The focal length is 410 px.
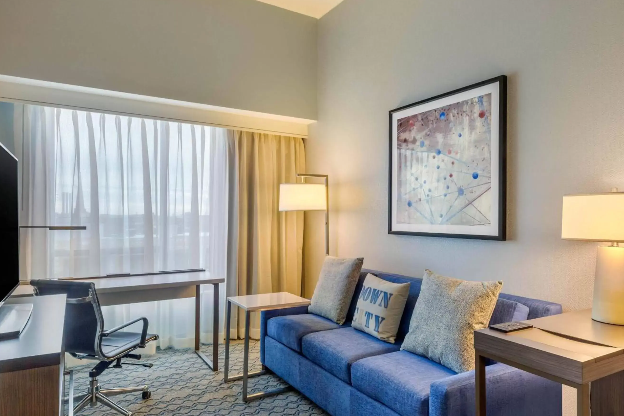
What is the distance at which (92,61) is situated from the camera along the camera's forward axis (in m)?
3.26

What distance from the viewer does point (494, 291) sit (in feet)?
6.77

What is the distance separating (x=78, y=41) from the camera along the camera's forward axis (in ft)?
10.5

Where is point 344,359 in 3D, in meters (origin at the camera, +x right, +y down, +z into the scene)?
(0.18, 0.86, 2.32)

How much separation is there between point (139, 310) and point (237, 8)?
2947 mm

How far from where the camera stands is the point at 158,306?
3.83 metres

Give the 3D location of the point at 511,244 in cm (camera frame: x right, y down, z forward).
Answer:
(118, 22, 244)

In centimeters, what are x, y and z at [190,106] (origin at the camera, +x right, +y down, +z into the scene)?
(-113, -95, 386)

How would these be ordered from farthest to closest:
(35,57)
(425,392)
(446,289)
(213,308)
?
(213,308) > (35,57) > (446,289) > (425,392)

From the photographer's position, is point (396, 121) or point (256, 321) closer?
point (396, 121)

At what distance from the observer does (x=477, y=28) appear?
8.72 feet

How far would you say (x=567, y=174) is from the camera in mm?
2186

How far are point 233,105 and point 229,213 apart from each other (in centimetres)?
105

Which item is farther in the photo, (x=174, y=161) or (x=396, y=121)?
(x=174, y=161)

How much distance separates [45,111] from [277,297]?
240 centimetres

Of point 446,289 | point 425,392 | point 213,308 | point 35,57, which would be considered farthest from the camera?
point 213,308

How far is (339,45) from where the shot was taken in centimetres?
401

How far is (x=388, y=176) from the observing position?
3.32m

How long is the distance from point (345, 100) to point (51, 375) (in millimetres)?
3294

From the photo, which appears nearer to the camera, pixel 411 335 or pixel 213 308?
pixel 411 335

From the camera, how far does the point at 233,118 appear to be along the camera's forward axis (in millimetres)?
4134

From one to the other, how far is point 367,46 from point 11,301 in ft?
10.3

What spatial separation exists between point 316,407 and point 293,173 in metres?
2.45
